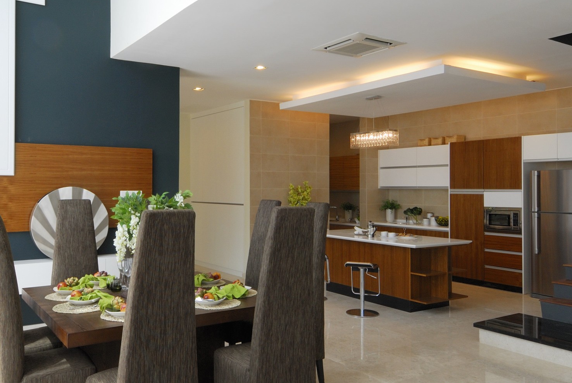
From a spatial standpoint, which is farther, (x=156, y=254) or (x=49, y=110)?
(x=49, y=110)

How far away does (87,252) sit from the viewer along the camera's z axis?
3.75 m

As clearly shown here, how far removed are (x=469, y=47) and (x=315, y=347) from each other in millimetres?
3347

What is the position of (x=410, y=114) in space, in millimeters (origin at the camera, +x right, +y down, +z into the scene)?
(2071, -1280, 8860)

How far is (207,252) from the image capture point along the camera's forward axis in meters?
8.89

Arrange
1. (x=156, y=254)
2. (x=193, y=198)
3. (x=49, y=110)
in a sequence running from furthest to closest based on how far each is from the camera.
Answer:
(x=193, y=198)
(x=49, y=110)
(x=156, y=254)

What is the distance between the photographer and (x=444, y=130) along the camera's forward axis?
8.33 metres

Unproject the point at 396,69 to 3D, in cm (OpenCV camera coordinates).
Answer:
(121, -136, 588)

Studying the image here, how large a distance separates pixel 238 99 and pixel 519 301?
4673 mm

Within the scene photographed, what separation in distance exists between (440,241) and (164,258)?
15.4 ft

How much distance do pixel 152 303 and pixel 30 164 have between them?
3.32 metres

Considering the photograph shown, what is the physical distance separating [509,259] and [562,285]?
2221mm

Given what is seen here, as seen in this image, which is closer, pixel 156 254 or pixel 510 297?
pixel 156 254

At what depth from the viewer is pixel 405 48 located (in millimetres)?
5029

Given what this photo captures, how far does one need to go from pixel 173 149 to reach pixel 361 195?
14.3 ft

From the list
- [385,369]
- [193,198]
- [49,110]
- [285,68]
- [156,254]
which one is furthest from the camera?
[193,198]

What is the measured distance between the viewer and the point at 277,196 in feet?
26.5

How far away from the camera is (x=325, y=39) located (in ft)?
15.4

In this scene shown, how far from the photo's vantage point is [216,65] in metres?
5.67

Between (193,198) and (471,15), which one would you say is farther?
(193,198)

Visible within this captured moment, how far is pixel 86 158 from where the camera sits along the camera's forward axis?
16.8 feet

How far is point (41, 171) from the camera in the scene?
4.87m

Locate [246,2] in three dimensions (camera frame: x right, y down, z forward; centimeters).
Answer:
(-29, -135, 373)
